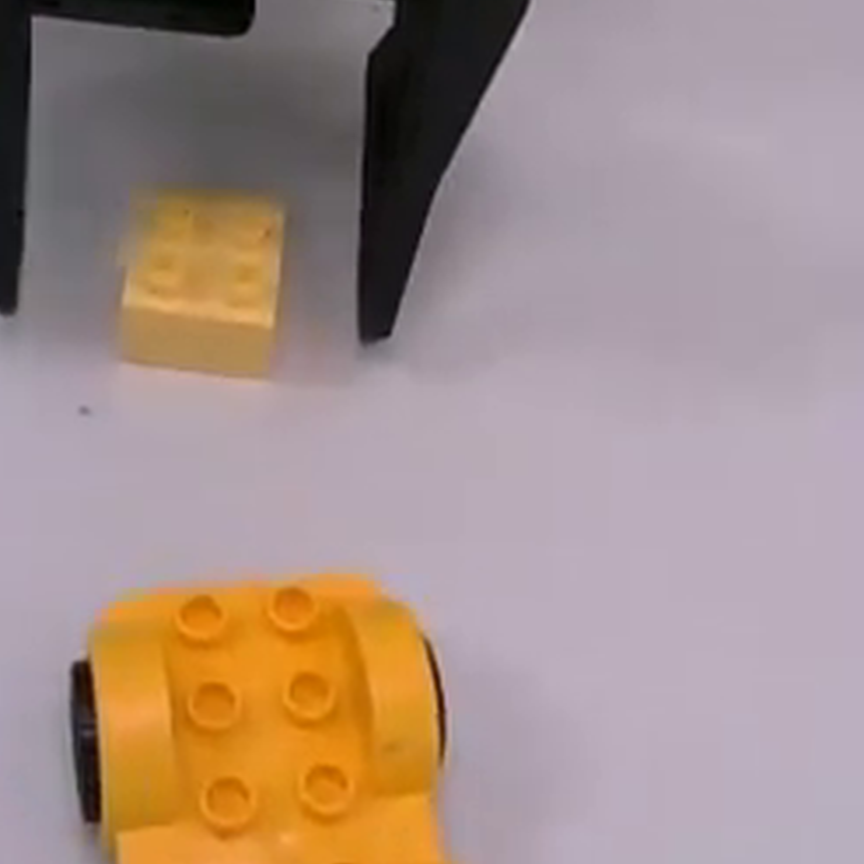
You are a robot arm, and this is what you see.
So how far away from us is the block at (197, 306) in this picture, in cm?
about 28.9 centimeters
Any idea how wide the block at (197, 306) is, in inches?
about 1.3 inches
